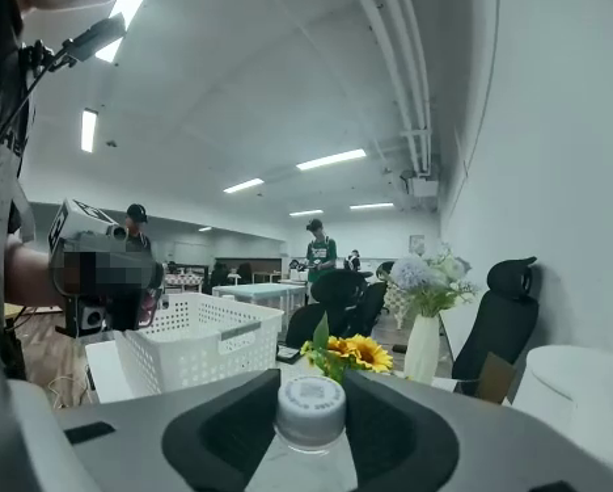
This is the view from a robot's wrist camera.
So how far away from us is point 262,228 in this picture, in m? Answer in JSON.
Answer:
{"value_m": 6.68}
Which is farther out, point 198,205 or point 277,134? Answer in JSON.
Answer:
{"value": "point 198,205"}
Point 333,147 from point 291,121, distance, in m? Answer in JSON.
Answer:
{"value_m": 1.11}
quick check: point 291,121 or point 333,147 closer to cam? Answer in JSON.
Answer:
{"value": "point 291,121"}
Is point 318,427 out past 0.03 m from the camera? Answer in JSON.
Answer:
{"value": true}
